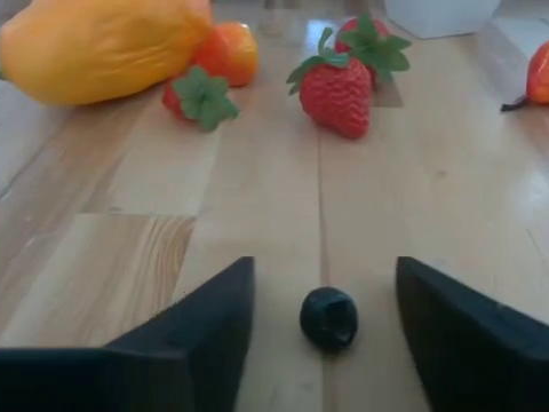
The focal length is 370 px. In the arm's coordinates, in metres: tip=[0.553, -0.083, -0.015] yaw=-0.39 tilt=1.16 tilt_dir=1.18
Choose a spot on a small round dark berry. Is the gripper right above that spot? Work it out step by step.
Small round dark berry: at (327, 318)
Where the gripper would land: (330, 285)
Error right in the image ≈ -0.002 m
Error up in the image ≈ -0.016 m
Image right, in the arm's axes = (cos(yaw), sin(yaw)) = (cos(-0.39), sin(-0.39)) = (0.925, -0.380)
Image up, in the arm's axes = (-sin(yaw), cos(yaw)) = (0.380, 0.925)
Move = error right × image right + error up × image up = -0.002 × (0.925, -0.380) + (-0.016) × (0.380, 0.925) = (-0.008, -0.014) m
Target = tip + move = (0.553, -0.083) + (-0.008, -0.014) = (0.545, -0.097) m
Length of the move = √((-0.008)² + (-0.014)²) = 0.016 m
Lined up (within 0.02 m)? 0.016 < 0.02, so yes
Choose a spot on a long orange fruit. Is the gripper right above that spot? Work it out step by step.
Long orange fruit: at (102, 48)
Where the gripper would land: (330, 285)
Error right in the image ≈ -0.095 m
Error up in the image ≈ 0.100 m
Image right, in the arm's axes = (cos(yaw), sin(yaw)) = (cos(-0.39), sin(-0.39)) = (0.925, -0.380)
Image up, in the arm's axes = (-sin(yaw), cos(yaw)) = (0.380, 0.925)
Move = error right × image right + error up × image up = -0.095 × (0.925, -0.380) + 0.100 × (0.380, 0.925) = (-0.050, 0.129) m
Target = tip + move = (0.553, -0.083) + (-0.050, 0.129) = (0.503, 0.046) m
Length of the move = √((-0.050)² + 0.129²) = 0.138 m
Lined up (within 0.02 m)? 0.138 ≥ 0.02, so no
